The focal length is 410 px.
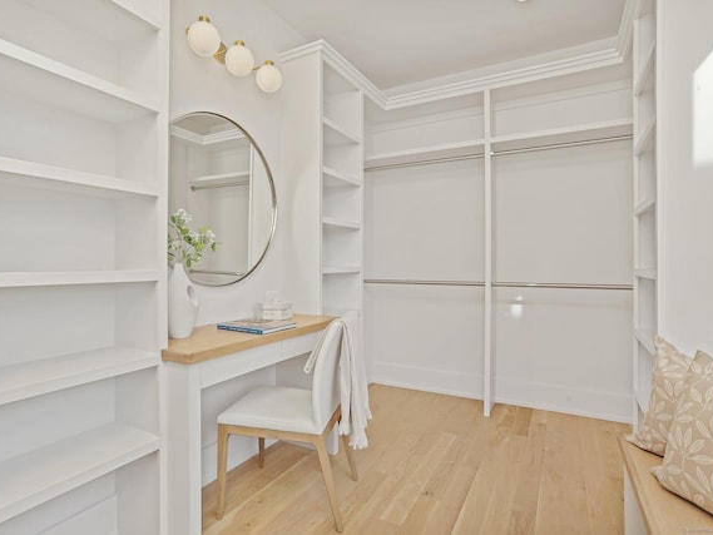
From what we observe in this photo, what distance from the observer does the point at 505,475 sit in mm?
2087

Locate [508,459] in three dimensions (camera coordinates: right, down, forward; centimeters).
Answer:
(82, 104, 226)

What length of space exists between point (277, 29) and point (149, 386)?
2.13 metres

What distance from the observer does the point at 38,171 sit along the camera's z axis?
1141 mm

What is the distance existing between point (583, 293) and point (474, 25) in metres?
1.93

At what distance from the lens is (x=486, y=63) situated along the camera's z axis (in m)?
3.00

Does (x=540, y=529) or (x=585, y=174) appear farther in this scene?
(x=585, y=174)

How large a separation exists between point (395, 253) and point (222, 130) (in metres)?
1.89

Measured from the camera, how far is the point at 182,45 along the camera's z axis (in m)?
1.88

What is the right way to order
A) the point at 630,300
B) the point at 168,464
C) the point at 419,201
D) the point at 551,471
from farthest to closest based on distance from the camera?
the point at 419,201, the point at 630,300, the point at 551,471, the point at 168,464

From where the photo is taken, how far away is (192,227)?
1942 millimetres

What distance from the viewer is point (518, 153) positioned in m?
2.98

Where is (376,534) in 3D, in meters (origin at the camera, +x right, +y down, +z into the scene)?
(0.08, 1.05, 1.63)

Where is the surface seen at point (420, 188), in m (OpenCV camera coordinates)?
(0.53, -0.66, 3.45)

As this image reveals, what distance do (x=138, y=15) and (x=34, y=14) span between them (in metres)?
0.33

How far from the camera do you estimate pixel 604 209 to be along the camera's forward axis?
287 centimetres

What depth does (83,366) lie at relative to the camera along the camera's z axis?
131 cm

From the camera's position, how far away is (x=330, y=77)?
8.57ft

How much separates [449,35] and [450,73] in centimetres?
54

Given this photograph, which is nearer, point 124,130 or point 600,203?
point 124,130

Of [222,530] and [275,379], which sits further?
[275,379]

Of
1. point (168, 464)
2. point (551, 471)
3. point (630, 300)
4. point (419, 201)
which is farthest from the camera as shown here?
point (419, 201)

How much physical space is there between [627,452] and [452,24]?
2.38m
